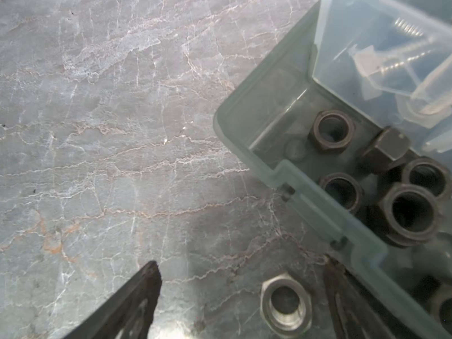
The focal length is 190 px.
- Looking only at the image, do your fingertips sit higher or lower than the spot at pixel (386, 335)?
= higher
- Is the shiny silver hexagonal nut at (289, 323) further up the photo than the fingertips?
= no
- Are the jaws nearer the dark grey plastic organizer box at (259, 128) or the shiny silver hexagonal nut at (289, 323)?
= shiny silver hexagonal nut
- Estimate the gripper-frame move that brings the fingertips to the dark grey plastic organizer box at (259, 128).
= right 0.012 m, up 0.054 m, forward 0.045 m
